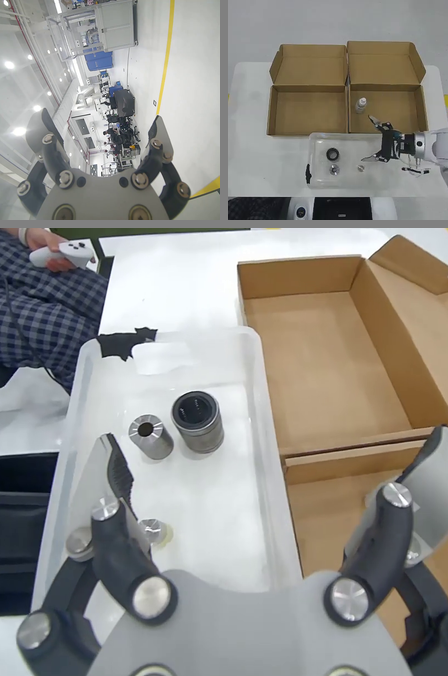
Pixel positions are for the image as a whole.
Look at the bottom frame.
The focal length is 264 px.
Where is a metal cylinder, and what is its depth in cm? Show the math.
Pixel: (149, 436)
Endpoints: (134, 419), (169, 454)
Apparent span = √((169 − 134)² + (454 − 419)²) = 49 px
Real span ≈ 5.9 cm
Depth = focal length × real span ÷ apparent span = 264 × 5.9 ÷ 49 = 31.8 cm
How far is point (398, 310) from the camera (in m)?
0.368
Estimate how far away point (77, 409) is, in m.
0.252
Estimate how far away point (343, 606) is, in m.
0.054
